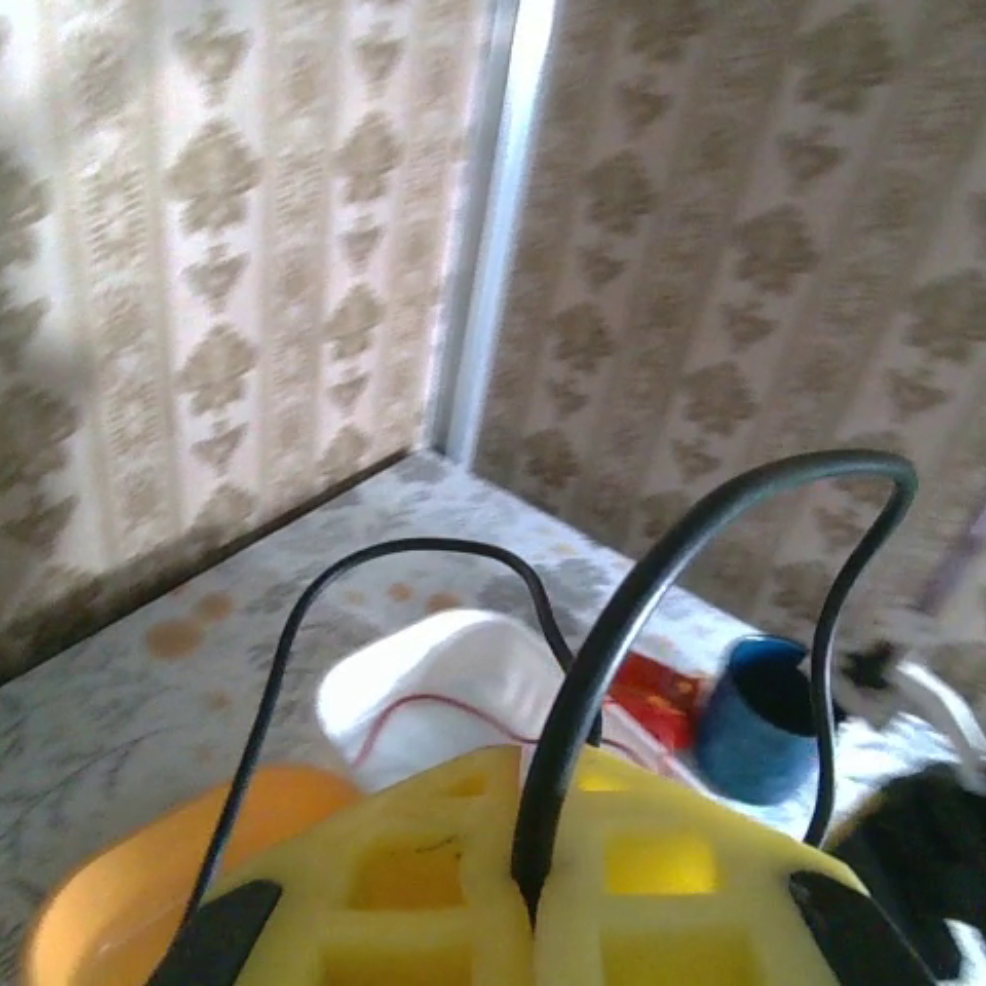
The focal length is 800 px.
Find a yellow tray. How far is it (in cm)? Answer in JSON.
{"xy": [103, 929], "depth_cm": 37.4}
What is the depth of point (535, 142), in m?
0.698
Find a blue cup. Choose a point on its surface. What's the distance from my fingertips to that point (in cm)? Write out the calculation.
Where the fingertips would meet: pixel (533, 787), depth: about 9.4 cm
Blue cup: pixel (754, 740), depth: about 51.1 cm
Ahead = object depth - fingertip depth = 51.1 - 9.4 = 41.7 cm
Right of the fingertips: about 15.0 cm
Down from the fingertips: about 12.4 cm
Straight-line distance = sqrt(ahead^2 + right^2 + down^2) = sqrt(41.7^2 + 15.0^2 + 12.4^2) = 46.0 cm
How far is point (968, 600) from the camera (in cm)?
64.6
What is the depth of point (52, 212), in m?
0.422
